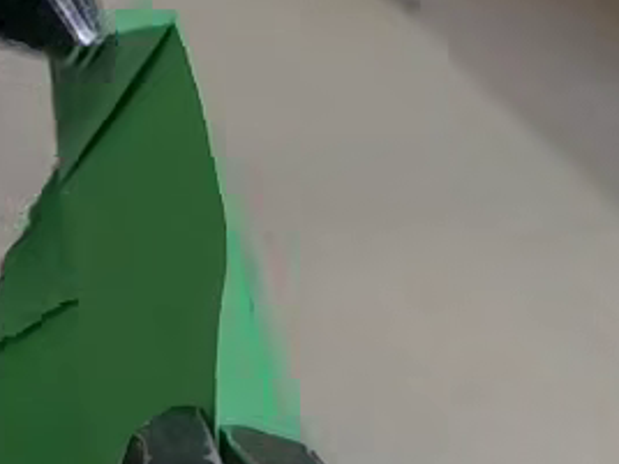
- what is distance of the surface at (555,169) to the camera
Answer in centimetres.
- ~30 cm.
- I need to know if the surface at (107,215) is closer than 6 cm to the camera. (Y/N)
- N.
- From where this photo was taken, how far away is the surface at (68,176) in centimetres?
- ~15 cm.
- How distant is the surface at (54,310) from the surface at (144,165) in centimetres?
- ~3 cm.
- I'd like to know the distance between the surface at (68,176) and the surface at (199,155). Answer in centimetres.
- ~3 cm.
- What's the range from the camera to the surface at (54,310) in centimetres?
- ~14 cm.
- At what distance from the camera does the surface at (199,155) appear in centimetres?
- ~13 cm.
